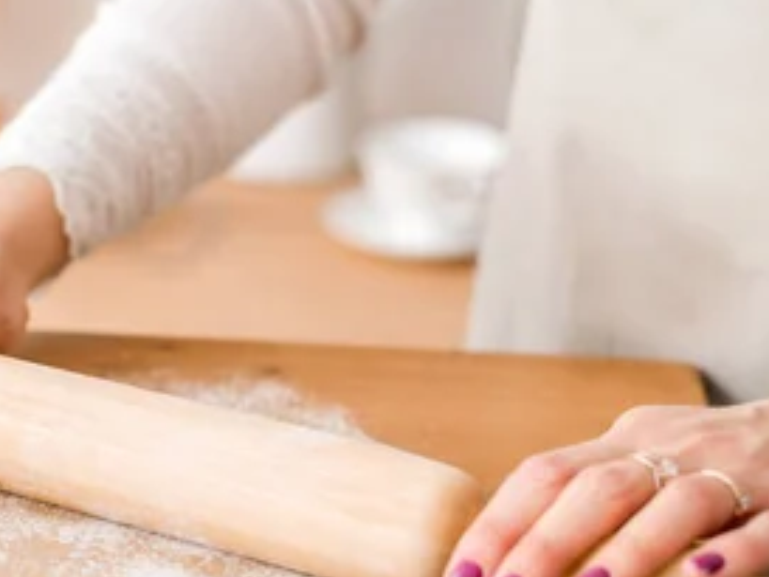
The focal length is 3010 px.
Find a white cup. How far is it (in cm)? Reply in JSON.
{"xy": [429, 181], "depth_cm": 190.8}
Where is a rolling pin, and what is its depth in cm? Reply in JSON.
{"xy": [226, 477], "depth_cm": 111.5}
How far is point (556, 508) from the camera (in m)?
1.06
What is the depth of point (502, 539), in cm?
106.2
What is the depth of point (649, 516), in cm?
105.3
